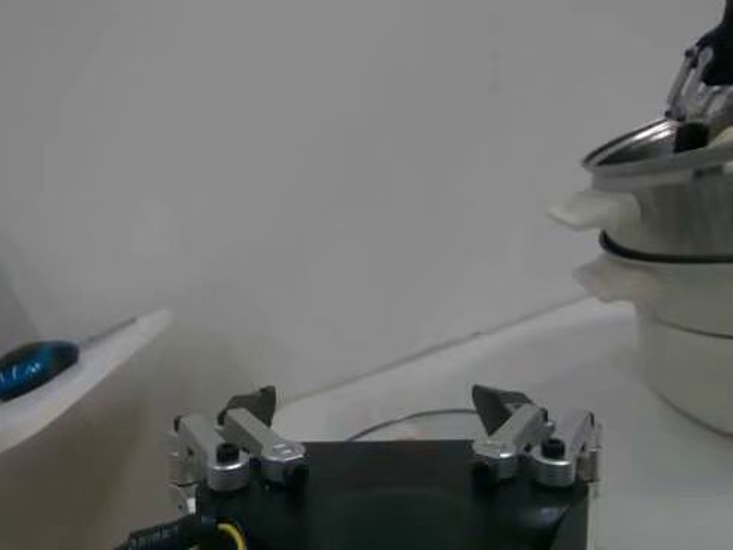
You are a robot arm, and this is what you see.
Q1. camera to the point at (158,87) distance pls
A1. 647 mm

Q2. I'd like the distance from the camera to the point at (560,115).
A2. 657 mm

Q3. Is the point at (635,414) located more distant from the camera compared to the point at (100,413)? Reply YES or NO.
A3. NO

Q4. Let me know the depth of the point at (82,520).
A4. 782 mm

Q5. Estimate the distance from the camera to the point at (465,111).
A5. 656 mm

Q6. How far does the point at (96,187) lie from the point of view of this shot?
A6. 673 mm

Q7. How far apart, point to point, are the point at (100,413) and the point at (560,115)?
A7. 798 mm

